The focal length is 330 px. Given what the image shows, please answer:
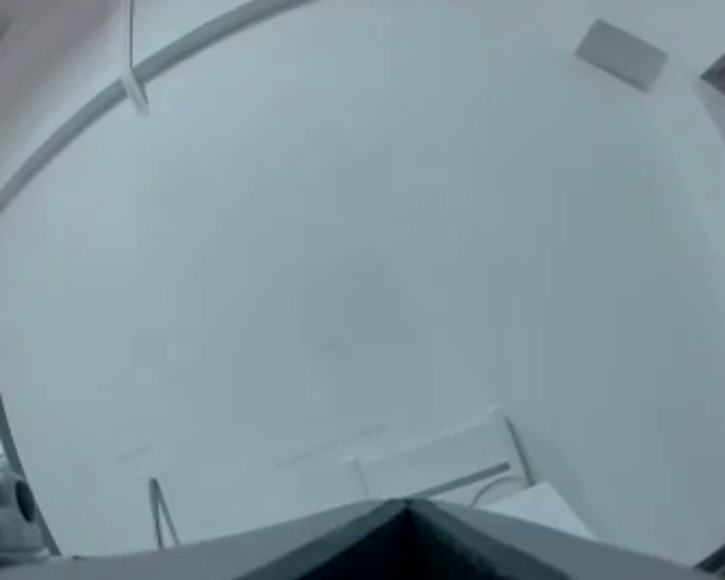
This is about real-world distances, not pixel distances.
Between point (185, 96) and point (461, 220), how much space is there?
2.791ft

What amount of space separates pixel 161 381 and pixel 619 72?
140.9cm

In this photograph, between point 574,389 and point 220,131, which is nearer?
point 574,389

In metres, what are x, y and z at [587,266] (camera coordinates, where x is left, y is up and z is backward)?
(-0.473, 0.062, -0.601)

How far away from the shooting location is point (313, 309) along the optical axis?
697 mm

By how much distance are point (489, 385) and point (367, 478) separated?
0.322 metres

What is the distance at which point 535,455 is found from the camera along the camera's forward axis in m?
0.566

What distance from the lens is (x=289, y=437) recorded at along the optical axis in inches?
26.47

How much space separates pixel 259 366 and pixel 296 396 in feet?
0.351

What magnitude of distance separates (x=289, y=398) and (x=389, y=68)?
2.667 feet

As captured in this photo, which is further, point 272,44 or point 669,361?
point 272,44

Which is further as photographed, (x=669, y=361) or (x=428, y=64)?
(x=428, y=64)

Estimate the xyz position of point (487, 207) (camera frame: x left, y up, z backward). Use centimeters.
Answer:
(-25.9, 18.0, -65.8)

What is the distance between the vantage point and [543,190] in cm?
64.0

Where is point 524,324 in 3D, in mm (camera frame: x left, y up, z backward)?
(-327, -67, -611)

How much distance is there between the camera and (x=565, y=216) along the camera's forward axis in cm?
62.4

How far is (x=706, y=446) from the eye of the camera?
0.476 meters

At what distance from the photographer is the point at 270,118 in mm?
785

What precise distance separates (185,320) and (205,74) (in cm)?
69.7

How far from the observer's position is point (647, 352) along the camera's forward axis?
1.796ft

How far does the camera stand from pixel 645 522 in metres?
0.483
